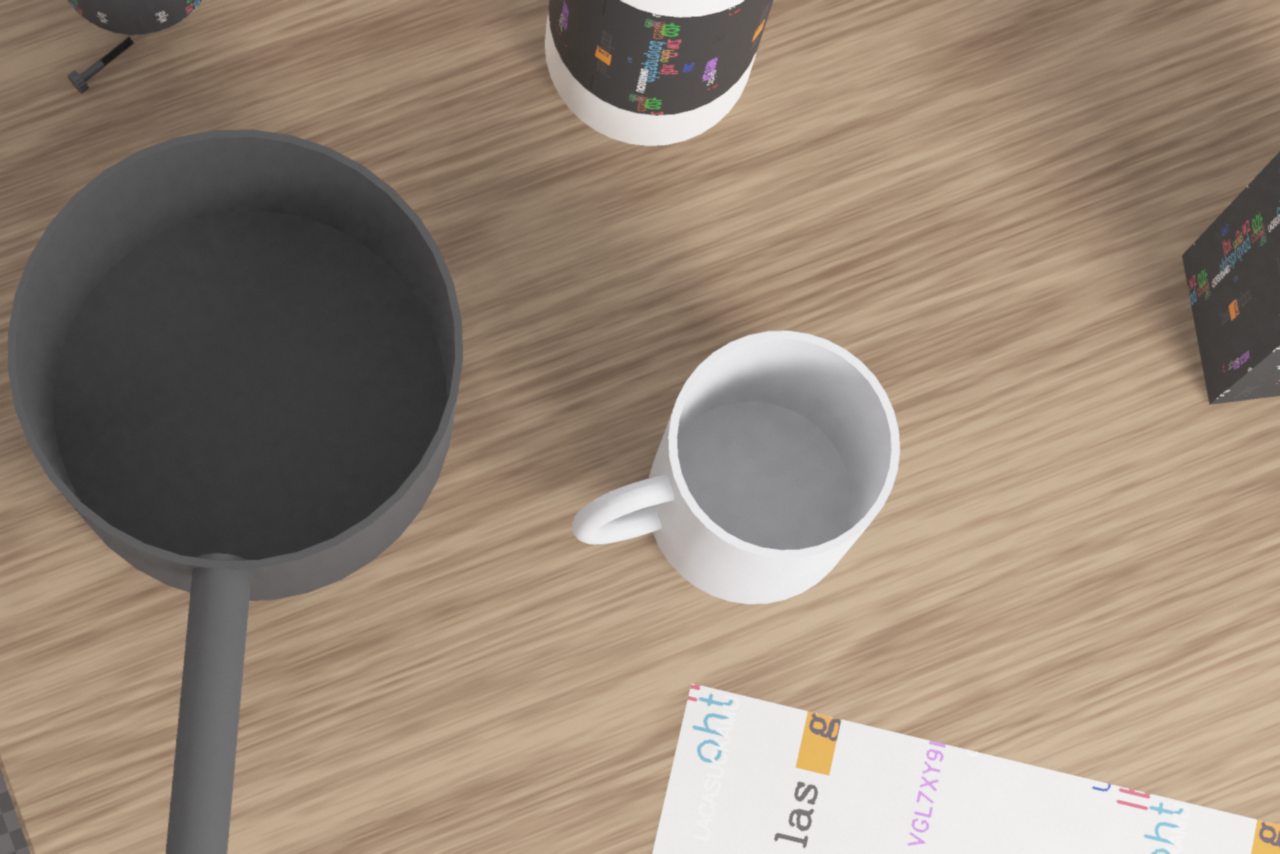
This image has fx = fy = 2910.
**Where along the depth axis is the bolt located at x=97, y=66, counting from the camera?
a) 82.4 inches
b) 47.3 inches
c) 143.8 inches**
b)

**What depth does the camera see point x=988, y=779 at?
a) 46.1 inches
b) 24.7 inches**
a)

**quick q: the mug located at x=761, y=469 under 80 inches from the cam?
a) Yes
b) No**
a)

